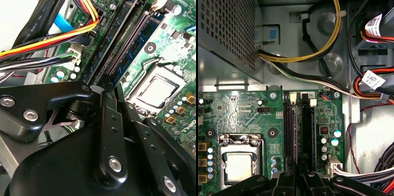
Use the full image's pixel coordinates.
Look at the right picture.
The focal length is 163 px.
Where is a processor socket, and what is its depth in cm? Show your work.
Location: (239, 165)
Endpoints: (220, 161), (263, 159)
Size in the image = sqrt((263 - 220)**2 + (161 - 159)**2) = 43 px
Real size ~ 4.9 cm
Distance from the camera = focal length * real size / size in the image = 163 * 4.9 / 43 = 18.6 cm
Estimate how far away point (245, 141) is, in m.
0.19
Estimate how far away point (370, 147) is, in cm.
19.4
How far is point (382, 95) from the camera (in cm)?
14.9
